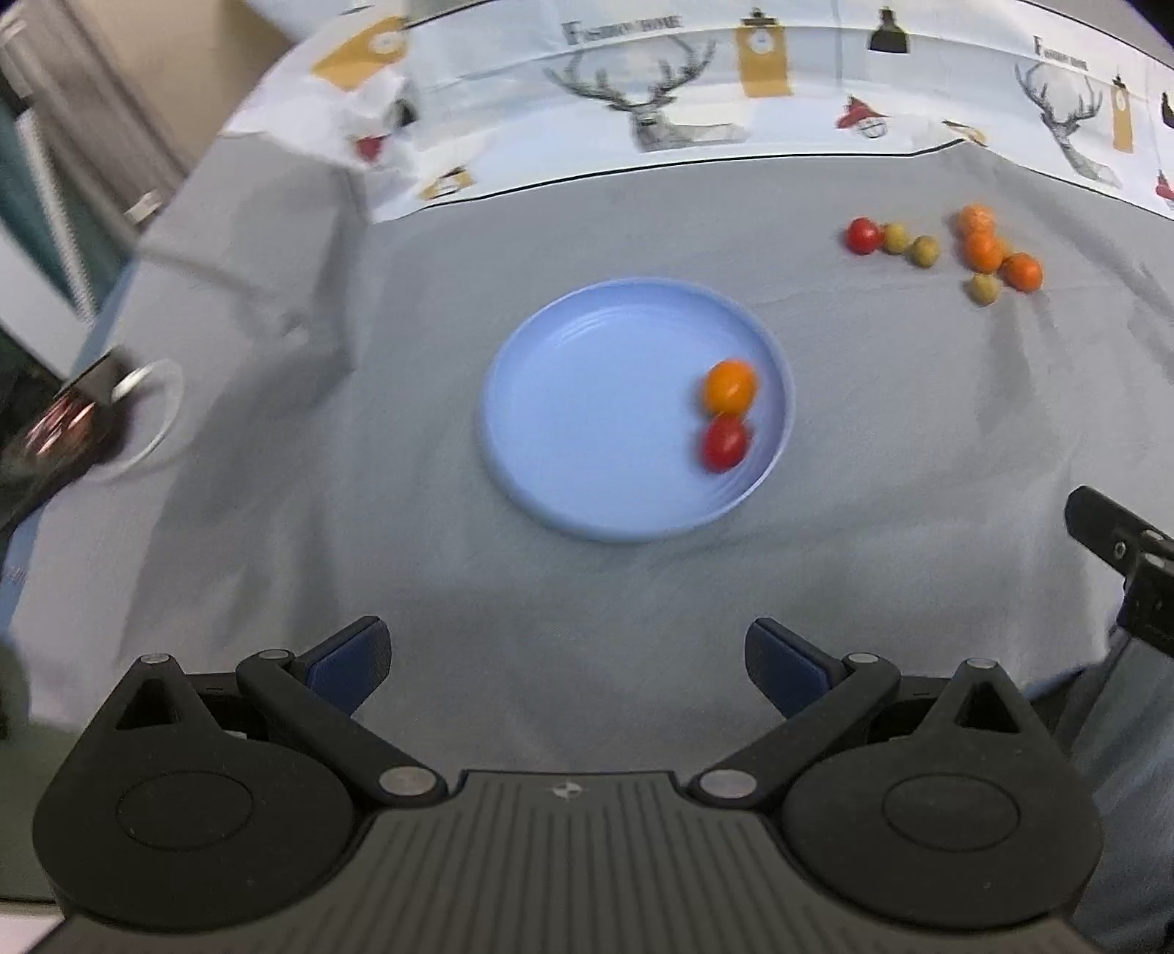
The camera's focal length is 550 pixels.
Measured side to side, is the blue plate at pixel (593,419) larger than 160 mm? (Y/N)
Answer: Y
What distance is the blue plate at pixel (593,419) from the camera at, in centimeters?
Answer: 34.7 cm
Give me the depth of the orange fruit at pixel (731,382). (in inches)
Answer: 12.3 in
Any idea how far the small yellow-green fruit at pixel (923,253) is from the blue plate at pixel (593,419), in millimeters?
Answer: 314 mm
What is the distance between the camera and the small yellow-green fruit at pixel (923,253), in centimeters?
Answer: 35.0 cm
